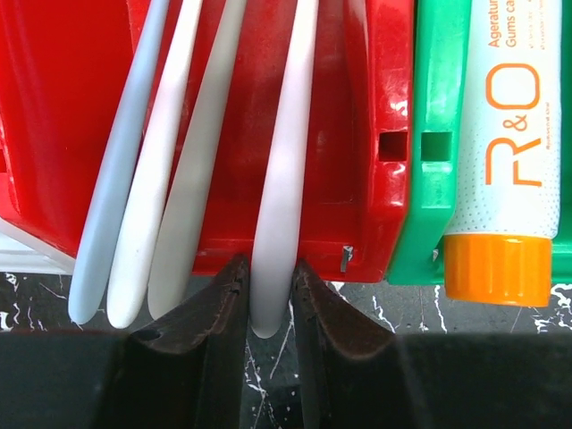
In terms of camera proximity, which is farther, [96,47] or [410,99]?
[96,47]

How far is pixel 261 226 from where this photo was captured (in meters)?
0.132

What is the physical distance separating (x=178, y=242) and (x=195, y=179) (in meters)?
0.024

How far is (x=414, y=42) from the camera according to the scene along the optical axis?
90 mm

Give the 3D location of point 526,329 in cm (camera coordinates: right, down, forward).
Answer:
(11.2, 5.3, 18.0)

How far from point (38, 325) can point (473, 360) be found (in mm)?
251

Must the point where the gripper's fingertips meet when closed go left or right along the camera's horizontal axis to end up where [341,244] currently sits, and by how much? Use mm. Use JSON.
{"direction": "right", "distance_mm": 26}

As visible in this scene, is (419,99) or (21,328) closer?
(419,99)

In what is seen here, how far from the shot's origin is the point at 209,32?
0.164m

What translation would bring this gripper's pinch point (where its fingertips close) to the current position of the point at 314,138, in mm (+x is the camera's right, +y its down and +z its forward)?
(18, -52, 19)

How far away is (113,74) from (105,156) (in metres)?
0.040

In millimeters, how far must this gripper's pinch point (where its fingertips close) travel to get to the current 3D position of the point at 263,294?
22

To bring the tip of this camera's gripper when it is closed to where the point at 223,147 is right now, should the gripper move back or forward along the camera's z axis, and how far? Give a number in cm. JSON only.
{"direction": "forward", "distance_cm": 2.5}

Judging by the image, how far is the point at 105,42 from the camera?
14.9cm

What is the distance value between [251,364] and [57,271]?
0.106 meters

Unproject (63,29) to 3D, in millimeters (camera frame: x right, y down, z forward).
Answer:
(-74, -62, 126)

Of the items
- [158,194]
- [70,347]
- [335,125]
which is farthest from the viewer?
[335,125]

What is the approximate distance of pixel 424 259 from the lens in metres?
0.121

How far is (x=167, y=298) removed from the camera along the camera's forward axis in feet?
0.458

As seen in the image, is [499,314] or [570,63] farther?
[499,314]

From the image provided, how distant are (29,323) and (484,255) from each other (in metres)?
0.240

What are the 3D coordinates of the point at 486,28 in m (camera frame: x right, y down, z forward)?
(0.058, -0.054, 0.112)

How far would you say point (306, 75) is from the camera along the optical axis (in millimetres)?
135

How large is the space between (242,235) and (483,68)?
0.308 feet

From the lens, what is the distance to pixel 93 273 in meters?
0.135

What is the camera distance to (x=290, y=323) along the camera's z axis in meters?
0.196

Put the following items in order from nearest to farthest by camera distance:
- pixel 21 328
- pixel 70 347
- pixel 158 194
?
pixel 70 347 < pixel 158 194 < pixel 21 328
